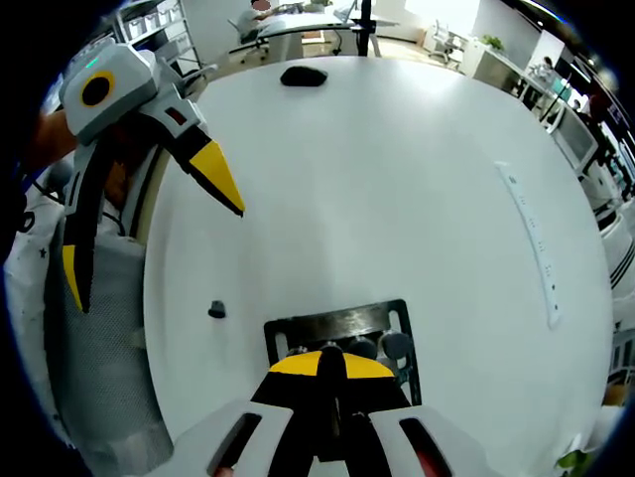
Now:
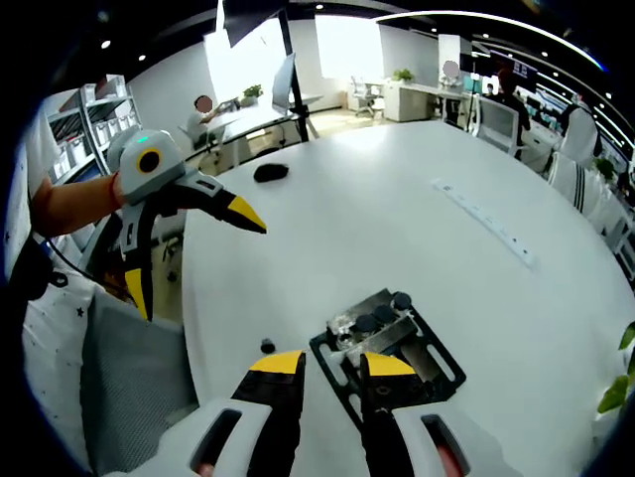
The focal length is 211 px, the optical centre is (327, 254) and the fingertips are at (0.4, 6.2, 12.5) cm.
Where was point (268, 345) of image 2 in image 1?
[219, 312]
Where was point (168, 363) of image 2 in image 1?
[125, 285]
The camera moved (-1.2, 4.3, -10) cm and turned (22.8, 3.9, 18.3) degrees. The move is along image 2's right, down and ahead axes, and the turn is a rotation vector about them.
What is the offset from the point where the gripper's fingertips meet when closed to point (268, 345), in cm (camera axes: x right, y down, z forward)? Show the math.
Match in image 1: (219, 312)
Lens distortion: significant, but it mostly cancels in the depth
With the camera's turn undone = (219, 312) rotated by (-22.8, -3.9, -18.3) degrees = (215, 473)
Shift in y = 473 - 345 = 128 px
Pixels from centre = 473 - 254 = 219 px
Depth = (focal length · move down - pixels from centre · move ahead) / shift = (211 · 4.3 - 219 · (-10)) / 128 = (907.3 - (-2190)) / 128 = 3097.3 / 128 = 24.2 cm
Right of the camera ≈ -7.5 cm
Down from the camera ≈ 11.4 cm
From the fingertips = (right, down, depth) - fingertips = (-7.5, 11.4, 24.2) - (0.4, 6.2, 12.5) = (-7.9, 5.2, 11.7) cm
Would closing now pinch that exact spot? no
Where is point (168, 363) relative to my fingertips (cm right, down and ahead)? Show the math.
Match in image 1: (125, 285)
Lens distortion: too large to triangulate
Depth by eye ≈ 21.1 cm
Right of the camera ≈ -23.2 cm
Down from the camera ≈ 15.7 cm
From the fingertips = (right, down, depth) - fingertips = (-23.2, 15.7, 21.1) - (0.4, 6.2, 12.5) = (-23.6, 9.5, 8.6) cm
Would closing now pinch that exact spot? no
